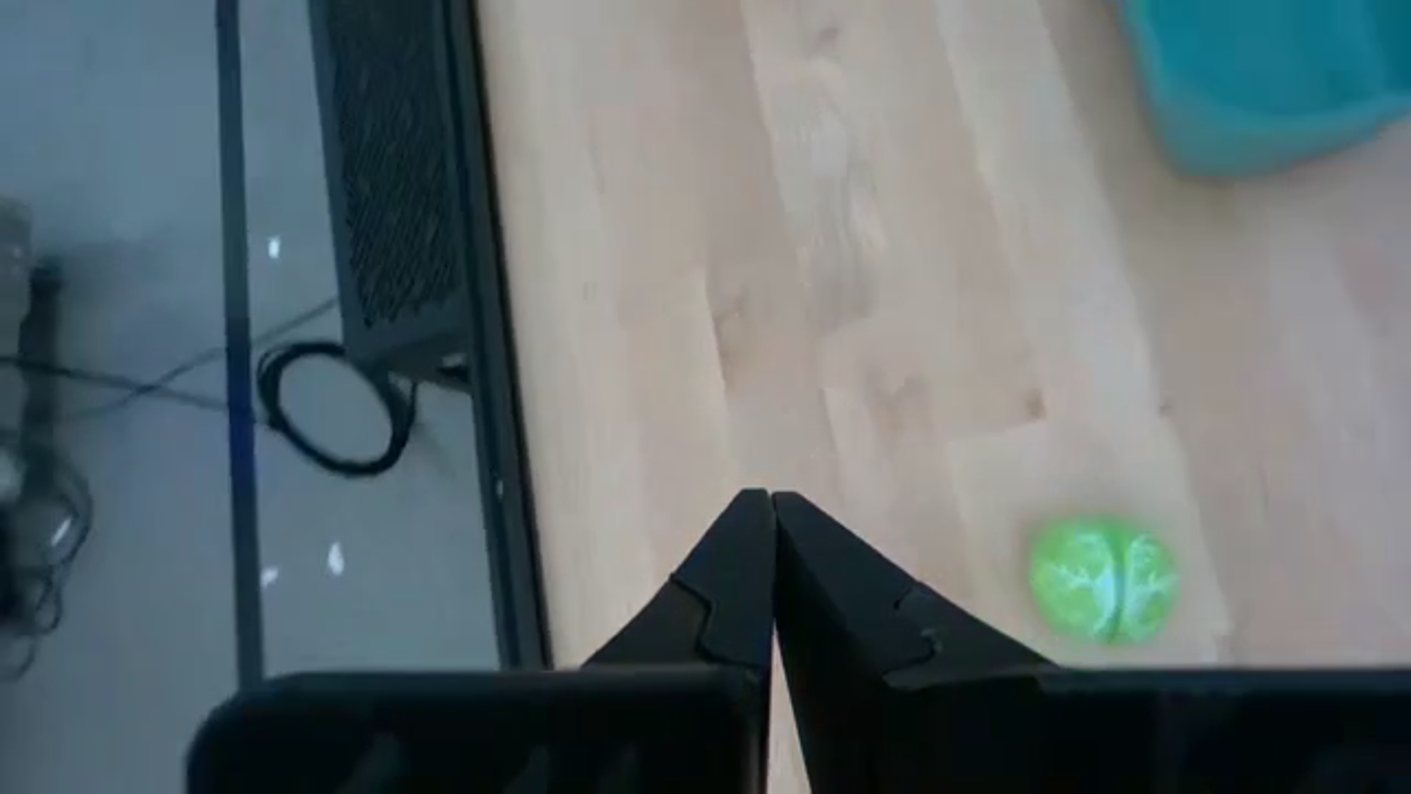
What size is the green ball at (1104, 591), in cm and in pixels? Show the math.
Real span ~ 4.6 cm
Edges: (1104, 519), (1104, 642)
Span in pixels = 642 - 519 = 123 px
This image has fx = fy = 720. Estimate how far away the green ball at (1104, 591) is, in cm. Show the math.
Distance = focal length * real span / span in pixels = 720 * 4.6 / 123 = 26.9 cm
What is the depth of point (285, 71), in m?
1.729
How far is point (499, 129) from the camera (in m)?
0.422
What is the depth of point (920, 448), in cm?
32.6
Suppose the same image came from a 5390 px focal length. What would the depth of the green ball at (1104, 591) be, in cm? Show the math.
Distance = focal length * real span / span in pixels = 5390 * 4.6 / 123 = 201.6 cm
